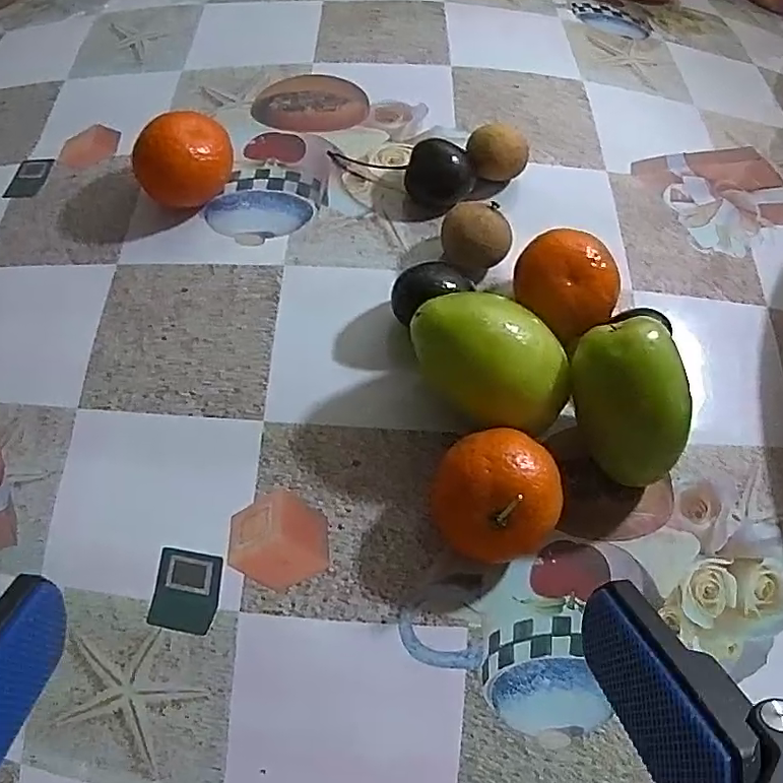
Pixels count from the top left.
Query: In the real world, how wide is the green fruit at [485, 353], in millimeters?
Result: approximately 35 mm
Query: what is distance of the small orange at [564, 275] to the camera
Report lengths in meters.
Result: approximately 0.186 m
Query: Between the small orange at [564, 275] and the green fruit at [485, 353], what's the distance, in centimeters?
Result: approximately 4.6 cm
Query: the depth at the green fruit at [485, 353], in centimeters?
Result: approximately 16.7 cm
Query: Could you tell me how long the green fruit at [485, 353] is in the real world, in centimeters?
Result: approximately 4.9 cm
